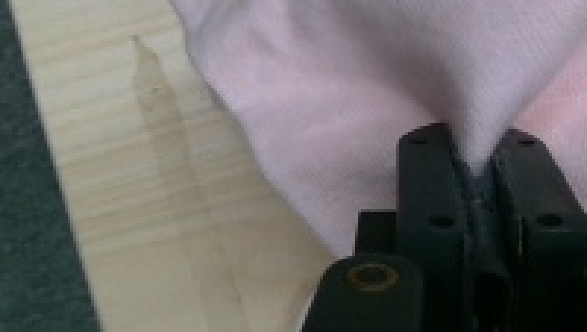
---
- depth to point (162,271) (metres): 0.182
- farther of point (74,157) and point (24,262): point (24,262)
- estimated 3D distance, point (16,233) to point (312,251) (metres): 0.776
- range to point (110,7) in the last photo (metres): 0.187
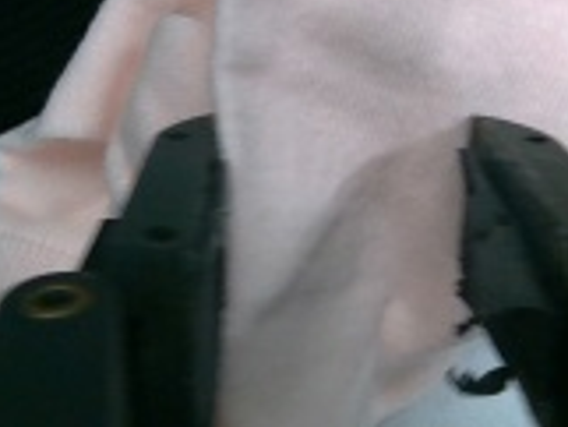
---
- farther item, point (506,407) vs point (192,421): point (506,407)
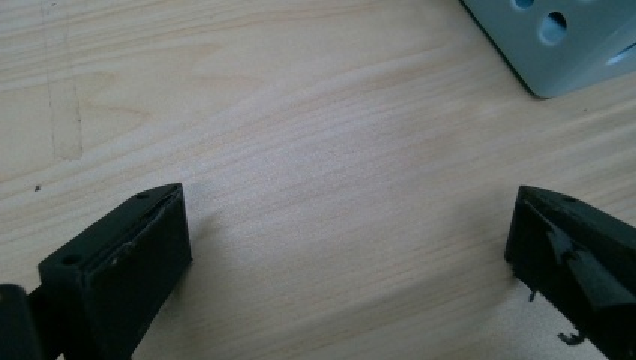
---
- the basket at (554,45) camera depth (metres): 0.099
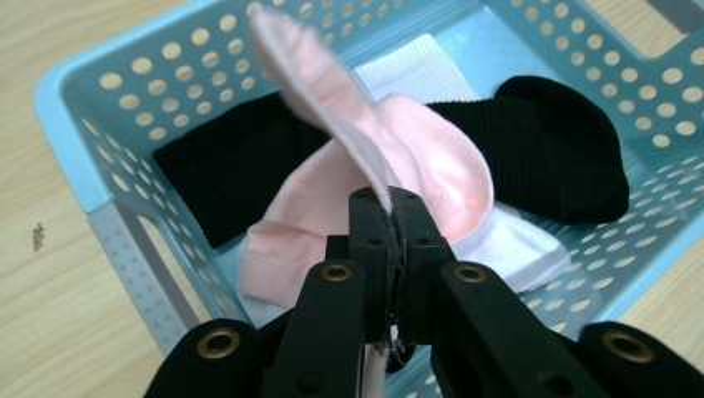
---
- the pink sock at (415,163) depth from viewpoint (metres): 0.168
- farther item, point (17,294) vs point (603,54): point (603,54)
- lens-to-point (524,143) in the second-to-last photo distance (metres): 0.111
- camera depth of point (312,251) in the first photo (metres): 0.177
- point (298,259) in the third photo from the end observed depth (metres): 0.096
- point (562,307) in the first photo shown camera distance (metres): 0.076
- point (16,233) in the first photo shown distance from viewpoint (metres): 0.870
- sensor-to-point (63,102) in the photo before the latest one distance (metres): 0.117
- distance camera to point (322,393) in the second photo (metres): 0.099
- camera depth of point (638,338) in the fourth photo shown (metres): 0.058
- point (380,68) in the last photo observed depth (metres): 0.244
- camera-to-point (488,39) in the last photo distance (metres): 0.267
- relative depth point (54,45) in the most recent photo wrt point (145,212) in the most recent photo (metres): 0.089
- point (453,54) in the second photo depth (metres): 0.095
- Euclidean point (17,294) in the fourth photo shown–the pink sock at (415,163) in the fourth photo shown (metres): 0.226
